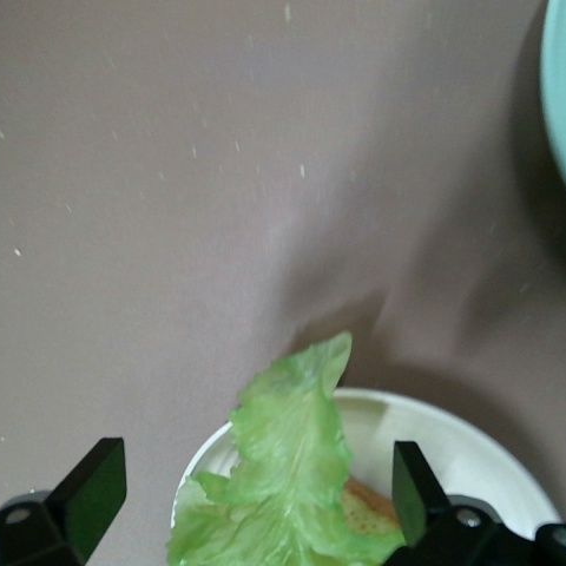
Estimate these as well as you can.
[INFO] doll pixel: Not in this picture
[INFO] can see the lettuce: 1
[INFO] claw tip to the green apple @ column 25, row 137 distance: Not in this picture
